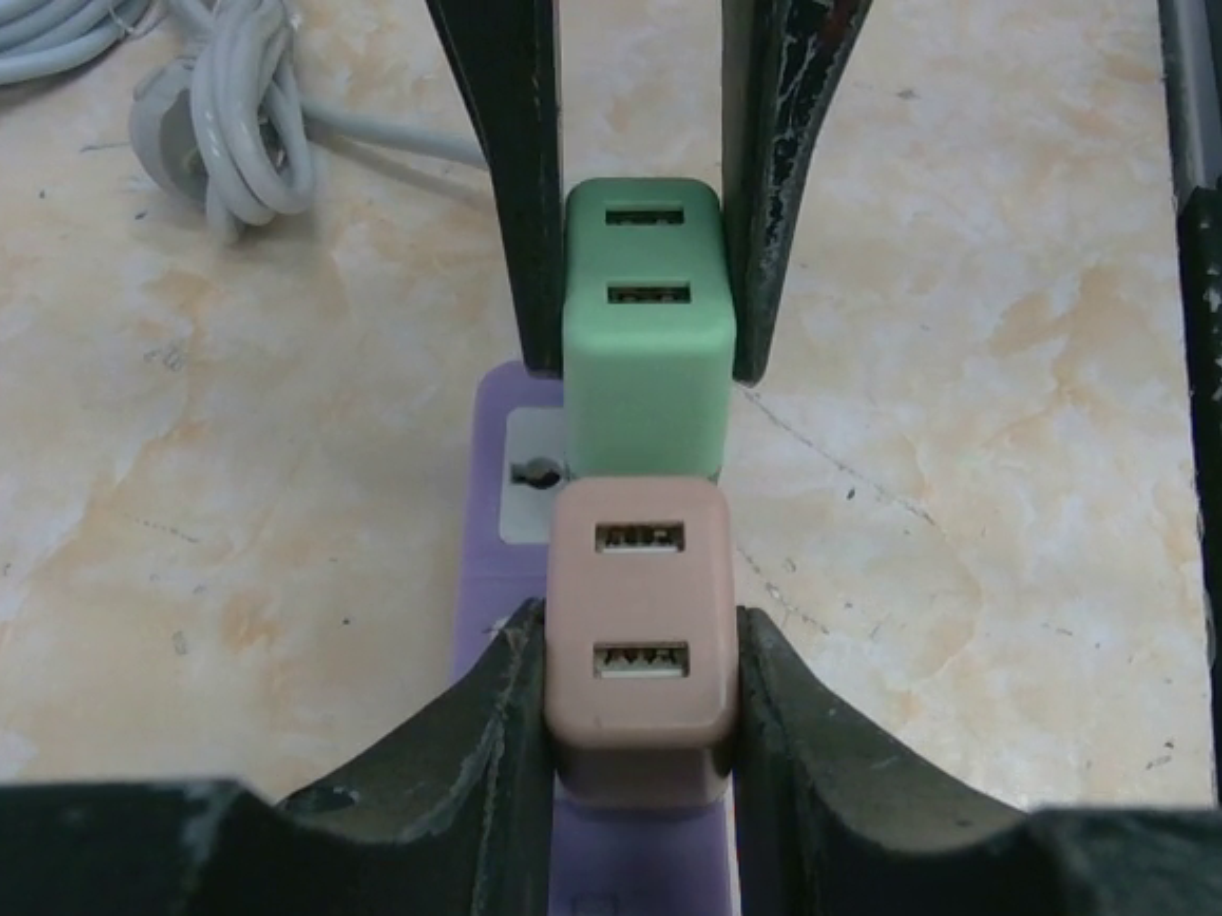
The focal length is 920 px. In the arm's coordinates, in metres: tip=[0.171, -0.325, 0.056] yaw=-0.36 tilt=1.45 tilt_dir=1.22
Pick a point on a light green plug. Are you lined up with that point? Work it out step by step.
Light green plug: at (646, 300)
Going straight down, the gripper lands at: (645, 624)
Error right in the picture ≈ 0.002 m
Error up in the picture ≈ 0.035 m
Picture right, in the arm's axes = (cos(yaw), sin(yaw)) = (cos(-0.36), sin(-0.36)) = (0.936, -0.352)
Picture up, in the arm's axes = (-sin(yaw), cos(yaw)) = (0.352, 0.936)
Move = error right × picture right + error up × picture up = 0.002 × (0.936, -0.352) + 0.035 × (0.352, 0.936) = (0.014, 0.032) m
Goal = tip + move = (0.171, -0.325) + (0.014, 0.032) = (0.185, -0.293) m
Length of the move = √(0.014² + 0.032²) = 0.035 m
Lined up (within 0.02 m)? 0.035 ≥ 0.02, so no
